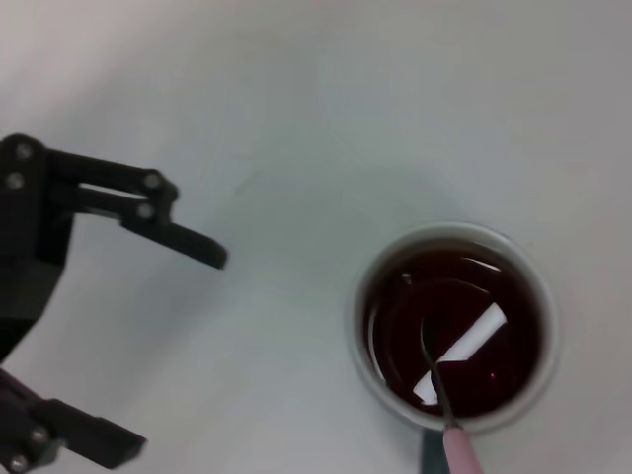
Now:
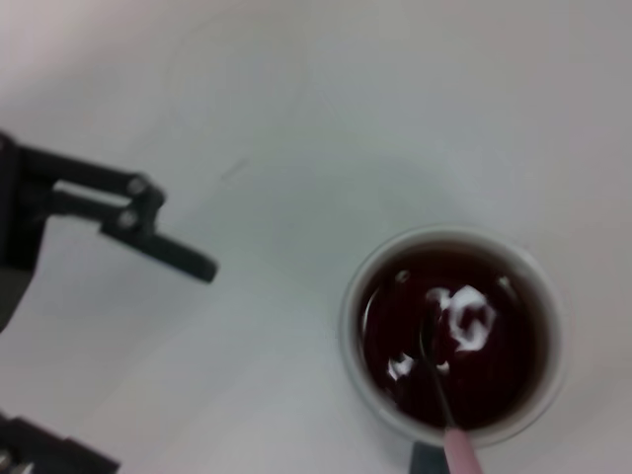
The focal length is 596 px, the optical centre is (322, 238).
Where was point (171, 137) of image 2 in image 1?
[188, 147]
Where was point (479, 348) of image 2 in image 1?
[480, 342]
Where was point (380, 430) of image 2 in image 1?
[387, 422]
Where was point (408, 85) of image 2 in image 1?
[411, 94]
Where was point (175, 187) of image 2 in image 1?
[191, 193]
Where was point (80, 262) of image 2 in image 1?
[103, 265]
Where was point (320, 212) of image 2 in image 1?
[329, 216]
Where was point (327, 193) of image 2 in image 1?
[335, 197]
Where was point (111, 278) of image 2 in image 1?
[132, 280]
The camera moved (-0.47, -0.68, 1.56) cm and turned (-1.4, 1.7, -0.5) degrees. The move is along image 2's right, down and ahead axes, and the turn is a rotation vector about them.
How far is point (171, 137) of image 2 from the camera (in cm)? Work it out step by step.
In image 1: (188, 147)
Lens distortion: small
With the camera's turn undone = (188, 147) rotated by (1.4, -1.7, 0.5) degrees = (170, 130)
Shift in y = 130 - 137 = -7 px, too small to triangulate
Estimated depth: about 33.8 cm
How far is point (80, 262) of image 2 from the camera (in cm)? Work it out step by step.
In image 1: (103, 265)
Lens distortion: small
With the camera's turn undone = (103, 265) rotated by (1.4, -1.7, 0.5) degrees = (83, 249)
Shift in y = 249 - 262 = -13 px
Pixels from centre = 249 - 238 = 11 px
Depth = (focal length * move down - pixels from centre * move ahead) / shift = (596 * (-0.68) - 11 * 1.56) / (-13) = (-405.28 - 17.16) / (-13) = -422.44 / (-13) = 32.5 cm
